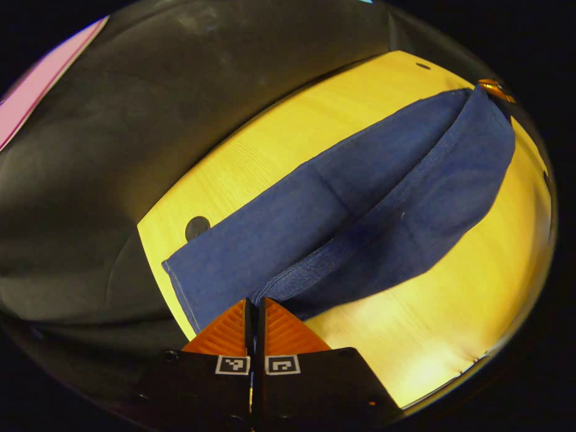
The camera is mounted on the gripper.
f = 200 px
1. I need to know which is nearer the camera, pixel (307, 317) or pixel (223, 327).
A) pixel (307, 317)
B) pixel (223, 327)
B
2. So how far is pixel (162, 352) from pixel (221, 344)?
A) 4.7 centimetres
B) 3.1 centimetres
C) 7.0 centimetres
B
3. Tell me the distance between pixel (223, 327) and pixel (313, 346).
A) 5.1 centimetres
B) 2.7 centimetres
A
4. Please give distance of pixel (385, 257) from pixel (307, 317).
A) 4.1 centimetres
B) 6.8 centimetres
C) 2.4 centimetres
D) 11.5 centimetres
D
